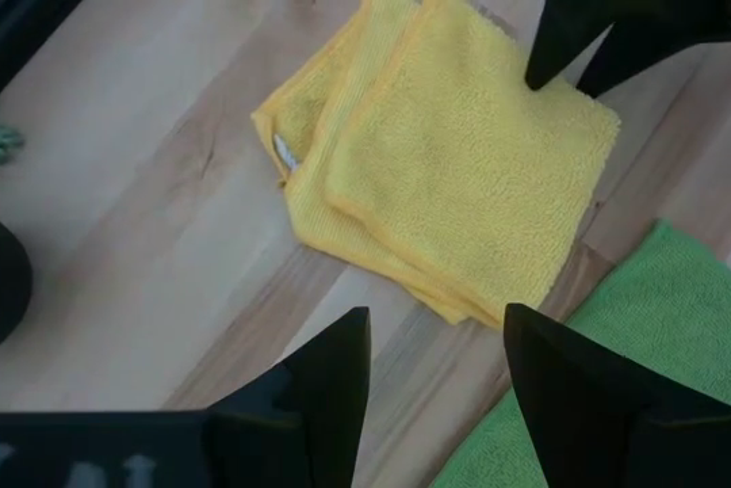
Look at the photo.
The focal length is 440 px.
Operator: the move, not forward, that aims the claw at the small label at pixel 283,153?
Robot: The gripper is lined up with the small label at pixel 283,153 once it moves 76 millimetres to the left and 20 millimetres up.
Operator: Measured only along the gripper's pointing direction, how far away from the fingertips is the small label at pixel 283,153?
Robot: Projected onto the approach axis, the distance from the fingertips to the small label at pixel 283,153 comes to 161 millimetres.
